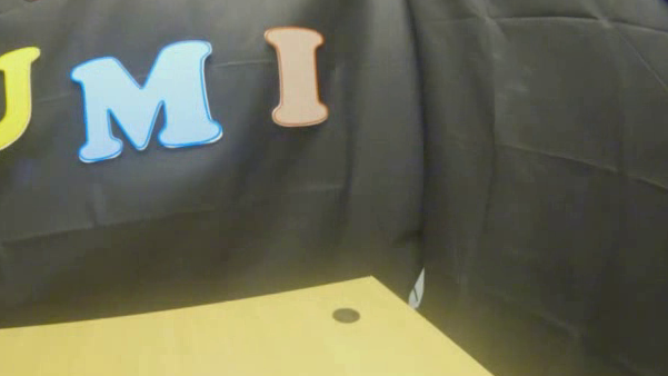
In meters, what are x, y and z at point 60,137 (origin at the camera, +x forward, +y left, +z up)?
(0.662, 0.626, 0.181)

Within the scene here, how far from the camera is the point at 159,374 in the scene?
433mm

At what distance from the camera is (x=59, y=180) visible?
0.666 metres

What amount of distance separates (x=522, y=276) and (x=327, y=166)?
0.581m

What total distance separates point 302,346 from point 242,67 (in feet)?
2.445

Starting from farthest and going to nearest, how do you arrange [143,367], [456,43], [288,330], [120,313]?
[456,43] > [120,313] > [288,330] > [143,367]

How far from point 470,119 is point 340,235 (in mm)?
509

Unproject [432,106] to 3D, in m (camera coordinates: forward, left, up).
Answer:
(0.971, -0.288, 0.271)

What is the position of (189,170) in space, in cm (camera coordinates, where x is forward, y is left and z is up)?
(80.1, 33.8, 5.6)

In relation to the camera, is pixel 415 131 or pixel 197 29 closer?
pixel 197 29

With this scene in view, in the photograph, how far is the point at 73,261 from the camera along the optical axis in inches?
26.84

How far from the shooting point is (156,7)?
74.5 cm

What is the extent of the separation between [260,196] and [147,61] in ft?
1.605

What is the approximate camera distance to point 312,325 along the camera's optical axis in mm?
610

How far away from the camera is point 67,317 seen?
66.7cm

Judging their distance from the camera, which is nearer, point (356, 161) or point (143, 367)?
point (143, 367)

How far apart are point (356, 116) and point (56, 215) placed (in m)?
0.829

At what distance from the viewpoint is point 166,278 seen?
30.74 inches

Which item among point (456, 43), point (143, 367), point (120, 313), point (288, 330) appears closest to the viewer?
point (143, 367)

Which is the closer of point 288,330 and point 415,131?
point 288,330

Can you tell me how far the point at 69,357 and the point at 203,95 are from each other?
0.725 metres

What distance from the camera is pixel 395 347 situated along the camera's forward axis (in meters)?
0.548

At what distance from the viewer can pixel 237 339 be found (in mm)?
551
